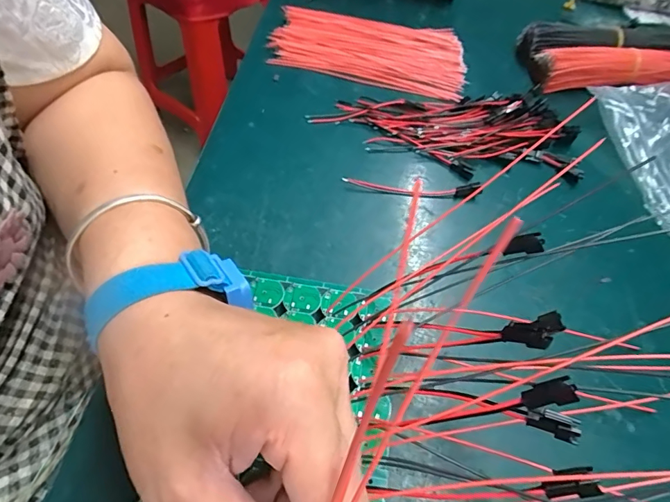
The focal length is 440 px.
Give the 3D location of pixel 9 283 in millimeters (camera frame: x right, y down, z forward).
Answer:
(-160, 16, 214)

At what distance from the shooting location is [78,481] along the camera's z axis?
0.634 feet

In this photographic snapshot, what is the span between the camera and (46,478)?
26.1 cm

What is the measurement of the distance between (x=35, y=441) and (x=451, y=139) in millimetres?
353

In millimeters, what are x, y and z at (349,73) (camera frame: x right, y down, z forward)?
(14, -170, 417)

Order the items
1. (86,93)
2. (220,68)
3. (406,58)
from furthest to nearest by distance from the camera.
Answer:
(220,68), (406,58), (86,93)

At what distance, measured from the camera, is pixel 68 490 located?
19.2 cm

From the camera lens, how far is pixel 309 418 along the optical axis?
127mm

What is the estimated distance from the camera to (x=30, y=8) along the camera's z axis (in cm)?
21.6

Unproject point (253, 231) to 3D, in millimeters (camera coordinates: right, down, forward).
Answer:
(-55, -13, 292)

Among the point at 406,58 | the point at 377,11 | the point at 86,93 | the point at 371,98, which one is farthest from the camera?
the point at 377,11

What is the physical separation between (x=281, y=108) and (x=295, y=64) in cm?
7.1

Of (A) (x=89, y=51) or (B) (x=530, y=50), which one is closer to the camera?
(A) (x=89, y=51)

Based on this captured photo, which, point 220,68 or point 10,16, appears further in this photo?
point 220,68

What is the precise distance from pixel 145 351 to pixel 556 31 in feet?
1.58

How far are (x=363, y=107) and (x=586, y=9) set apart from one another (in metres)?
0.45

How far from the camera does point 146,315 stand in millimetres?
158

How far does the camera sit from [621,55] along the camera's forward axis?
43.2 cm

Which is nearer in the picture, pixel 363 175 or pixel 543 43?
pixel 363 175

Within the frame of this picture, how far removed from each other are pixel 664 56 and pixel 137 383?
21.96 inches

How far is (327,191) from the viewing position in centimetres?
31.9

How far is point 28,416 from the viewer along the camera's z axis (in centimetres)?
25.0

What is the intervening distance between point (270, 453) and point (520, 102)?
0.35 meters
